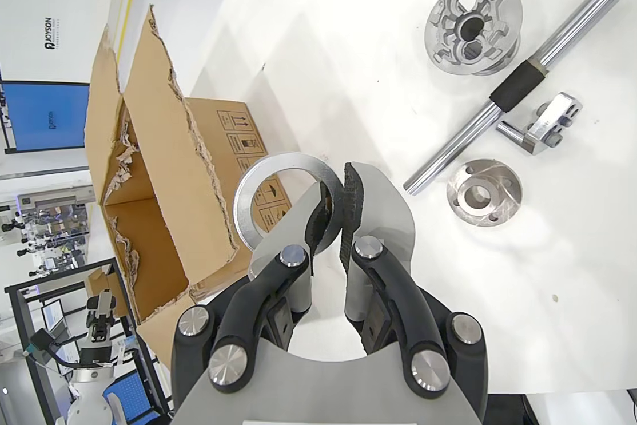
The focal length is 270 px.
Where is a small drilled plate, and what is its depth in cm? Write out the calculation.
Pixel: (484, 190)
Edges: (459, 168), (510, 218)
Span in pixels = √((510 − 459)² + (218 − 168)²) = 71 px
Actual span ≈ 5.6 cm
Distance = focal length × actual span / span in pixels = 270 × 5.6 / 71 = 21.3 cm
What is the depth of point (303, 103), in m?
0.347
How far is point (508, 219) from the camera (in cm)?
21.6
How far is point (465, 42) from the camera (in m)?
0.170
